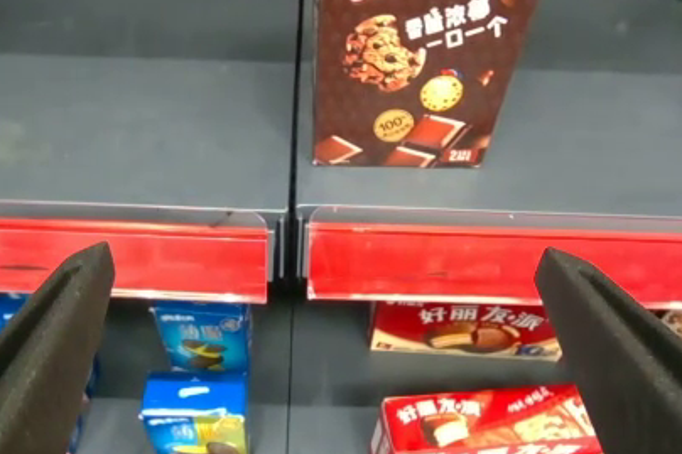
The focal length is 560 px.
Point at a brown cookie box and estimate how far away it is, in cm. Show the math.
Location: (429, 70)
Edges: (314, 72), (514, 72)
Span in pixels = 514 − 314 = 200 px
True span ≈ 9.8 cm
Distance from the camera = focal length × true span ÷ span in pixels = 560 × 9.8 ÷ 200 = 27.4 cm
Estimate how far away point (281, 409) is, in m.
0.644
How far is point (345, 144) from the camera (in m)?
0.298
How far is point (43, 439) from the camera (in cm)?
8.7
